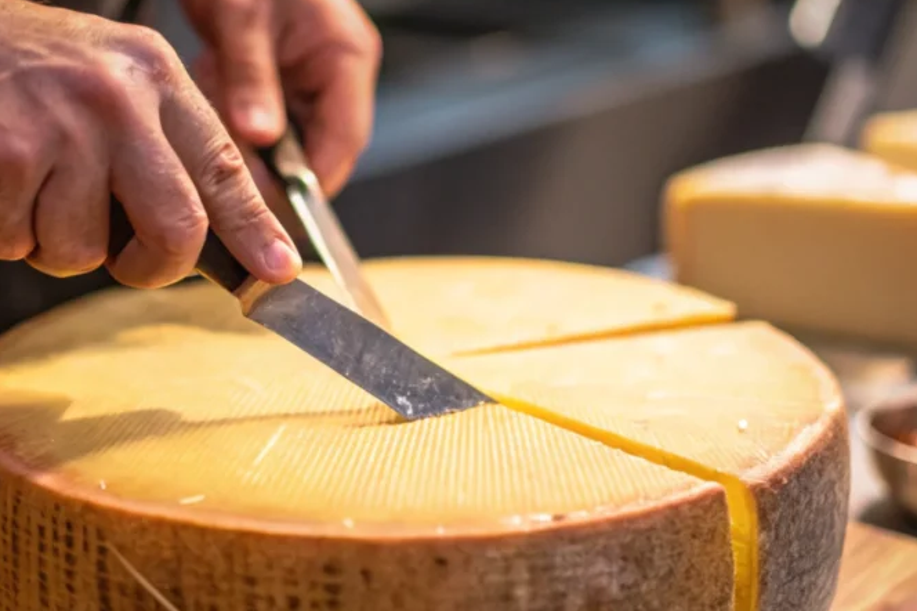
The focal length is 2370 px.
What's the grasp width for the knife at (x=327, y=332)? I need it in m. Reply in plain English. Answer: Around 0.021 meters, I'd say.
Estimate depth: the knife at (x=327, y=332). I need it in m. Reply in plain English. Answer: It's 0.869 meters away.
